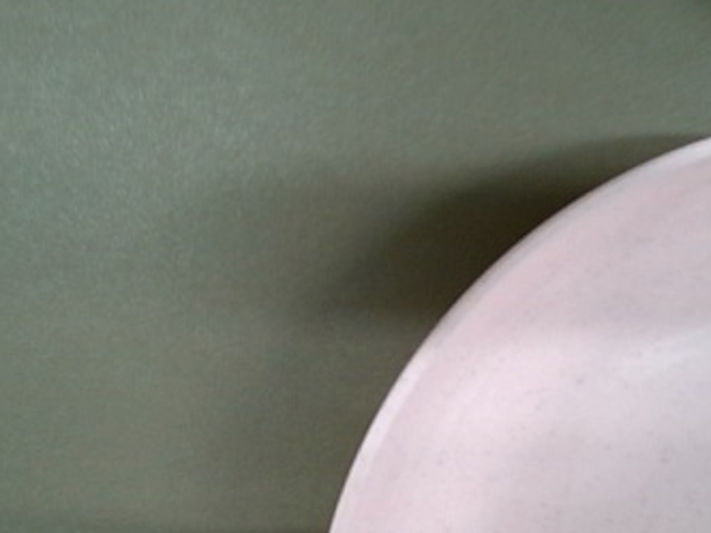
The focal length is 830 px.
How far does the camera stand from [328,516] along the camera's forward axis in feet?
0.60

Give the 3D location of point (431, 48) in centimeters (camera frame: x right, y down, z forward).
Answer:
(1.5, -4.4, 17.3)

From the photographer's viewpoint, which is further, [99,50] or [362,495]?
[99,50]

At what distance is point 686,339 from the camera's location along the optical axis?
16.8 cm

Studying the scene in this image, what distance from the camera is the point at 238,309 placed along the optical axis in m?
0.18

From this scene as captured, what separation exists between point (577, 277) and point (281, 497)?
3.17 inches

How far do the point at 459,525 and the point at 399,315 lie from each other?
0.05m

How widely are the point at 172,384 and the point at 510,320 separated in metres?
0.07

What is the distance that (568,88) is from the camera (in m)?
0.17

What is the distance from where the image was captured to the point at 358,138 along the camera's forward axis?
0.574 ft

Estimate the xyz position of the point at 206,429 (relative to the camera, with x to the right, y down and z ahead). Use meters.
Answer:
(-0.033, 0.036, 0.181)

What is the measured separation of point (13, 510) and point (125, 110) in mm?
92

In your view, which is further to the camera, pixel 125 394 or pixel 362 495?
pixel 125 394

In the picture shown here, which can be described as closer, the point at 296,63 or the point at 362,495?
the point at 362,495

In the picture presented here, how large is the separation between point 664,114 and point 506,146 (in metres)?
0.03

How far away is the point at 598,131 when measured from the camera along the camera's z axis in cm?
17.4

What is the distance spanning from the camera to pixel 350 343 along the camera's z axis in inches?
7.03

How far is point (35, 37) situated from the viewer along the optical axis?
0.17 meters

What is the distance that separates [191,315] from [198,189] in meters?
0.03

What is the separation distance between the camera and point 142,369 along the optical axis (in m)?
0.18

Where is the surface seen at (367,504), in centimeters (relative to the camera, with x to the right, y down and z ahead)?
(0.2, 4.5, 15.3)
